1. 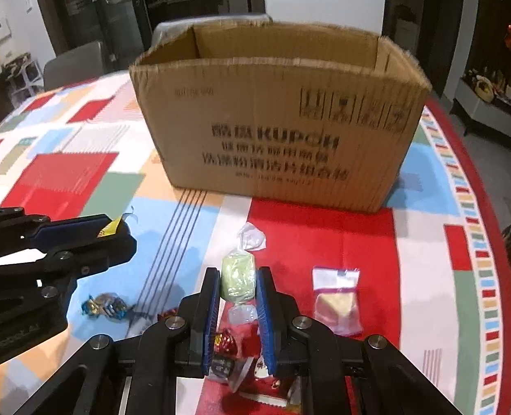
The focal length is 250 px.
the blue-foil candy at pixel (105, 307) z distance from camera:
18 cm.
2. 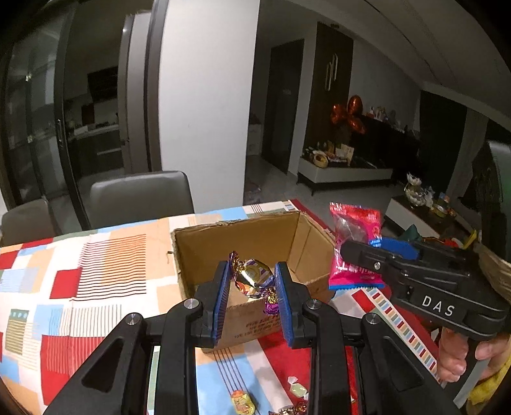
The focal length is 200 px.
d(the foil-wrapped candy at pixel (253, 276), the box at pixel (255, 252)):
25 cm.
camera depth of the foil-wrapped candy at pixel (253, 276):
12 cm.
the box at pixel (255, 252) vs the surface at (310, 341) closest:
The surface at (310, 341).
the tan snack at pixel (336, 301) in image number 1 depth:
19 cm.
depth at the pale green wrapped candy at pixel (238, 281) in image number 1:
12 cm.
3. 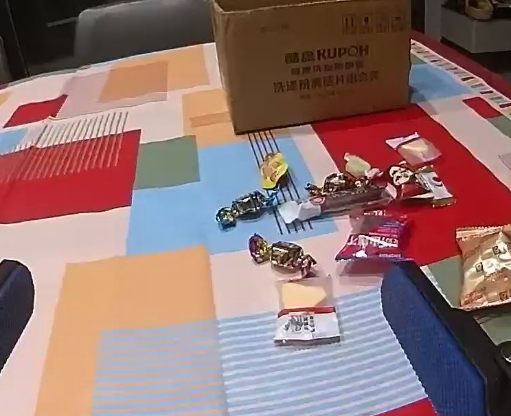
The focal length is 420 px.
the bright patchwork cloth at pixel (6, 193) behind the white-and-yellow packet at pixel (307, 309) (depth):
15 cm.
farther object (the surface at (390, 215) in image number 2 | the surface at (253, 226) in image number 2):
The surface at (390, 215) in image number 2.
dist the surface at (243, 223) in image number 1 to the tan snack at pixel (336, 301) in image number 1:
12 cm.
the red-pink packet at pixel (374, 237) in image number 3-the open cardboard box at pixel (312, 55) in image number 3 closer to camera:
The red-pink packet.
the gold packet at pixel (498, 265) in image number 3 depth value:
27 cm.
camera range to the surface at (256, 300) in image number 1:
11 cm.
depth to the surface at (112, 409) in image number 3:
24 cm.
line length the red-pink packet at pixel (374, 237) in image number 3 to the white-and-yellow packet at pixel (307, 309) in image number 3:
8 cm.
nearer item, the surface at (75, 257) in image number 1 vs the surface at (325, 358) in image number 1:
The surface at (325, 358) in image number 1.
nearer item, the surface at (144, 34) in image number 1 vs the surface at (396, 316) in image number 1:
The surface at (396, 316) in image number 1.
